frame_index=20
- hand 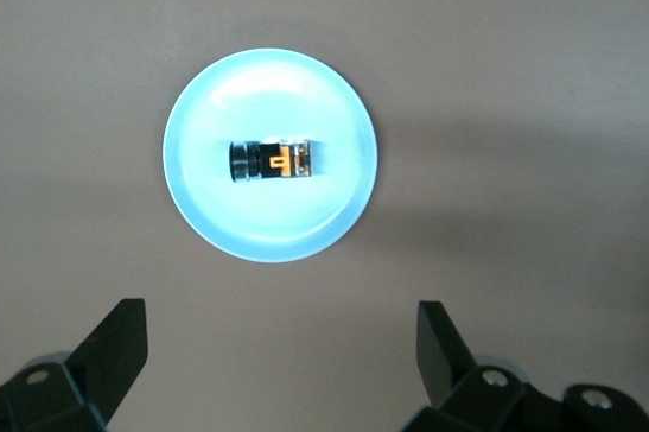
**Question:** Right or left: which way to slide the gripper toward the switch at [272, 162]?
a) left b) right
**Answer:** a)

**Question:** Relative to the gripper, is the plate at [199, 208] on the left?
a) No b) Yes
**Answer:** b)

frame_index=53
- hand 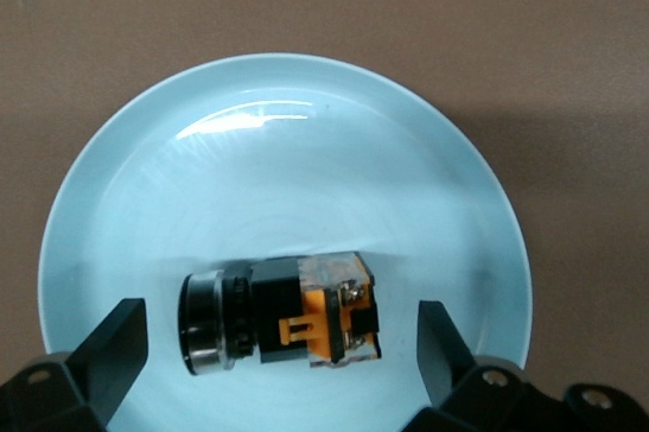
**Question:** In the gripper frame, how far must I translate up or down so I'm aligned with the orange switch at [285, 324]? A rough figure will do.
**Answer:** 7 millimetres up

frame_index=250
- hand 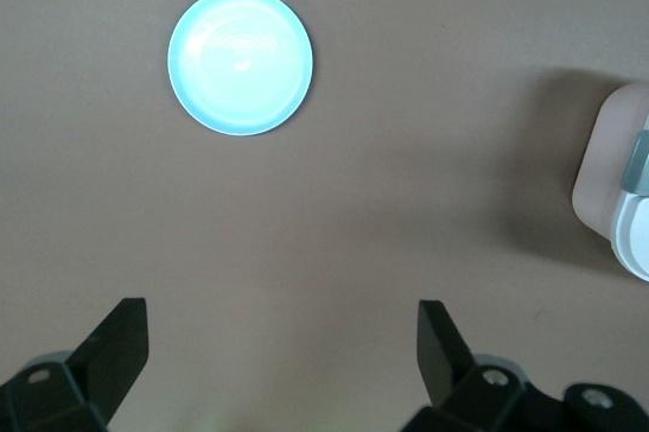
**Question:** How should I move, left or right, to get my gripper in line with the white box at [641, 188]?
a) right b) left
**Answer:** a)

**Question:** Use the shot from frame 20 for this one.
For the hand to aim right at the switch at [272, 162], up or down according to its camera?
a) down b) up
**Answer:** b)

